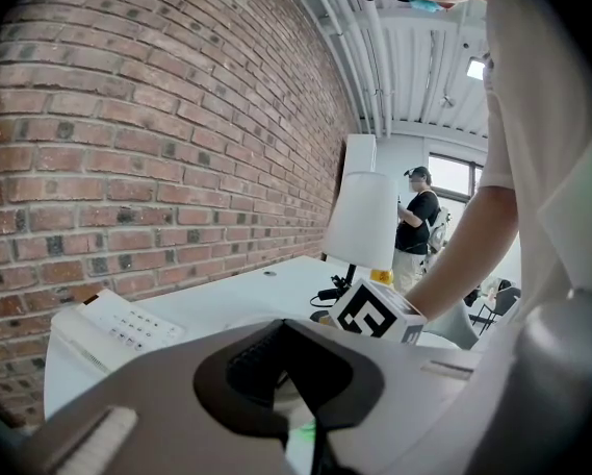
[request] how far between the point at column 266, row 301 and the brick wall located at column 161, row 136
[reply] 55.1cm
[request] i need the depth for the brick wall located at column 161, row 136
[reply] 27.4cm
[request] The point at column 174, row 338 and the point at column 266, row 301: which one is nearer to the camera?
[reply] The point at column 174, row 338
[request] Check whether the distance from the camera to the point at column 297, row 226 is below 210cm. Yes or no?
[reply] Yes
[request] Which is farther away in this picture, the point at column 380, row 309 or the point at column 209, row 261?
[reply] The point at column 209, row 261
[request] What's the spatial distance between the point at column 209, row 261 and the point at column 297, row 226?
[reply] 62.0cm
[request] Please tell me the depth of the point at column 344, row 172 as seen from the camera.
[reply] 147.9cm
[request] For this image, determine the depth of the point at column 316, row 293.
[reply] 59.0cm
